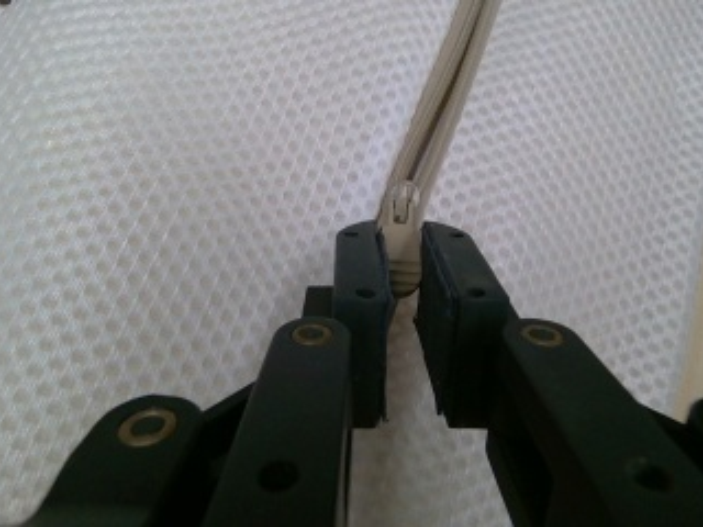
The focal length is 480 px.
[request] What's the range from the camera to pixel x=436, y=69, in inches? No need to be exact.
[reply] 5 inches
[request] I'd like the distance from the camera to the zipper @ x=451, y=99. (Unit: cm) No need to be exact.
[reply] 13 centimetres
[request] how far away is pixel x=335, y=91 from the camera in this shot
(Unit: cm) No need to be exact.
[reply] 13 centimetres
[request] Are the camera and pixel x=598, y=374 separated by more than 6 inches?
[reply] No
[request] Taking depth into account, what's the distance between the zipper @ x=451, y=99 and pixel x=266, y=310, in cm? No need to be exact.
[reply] 8 centimetres
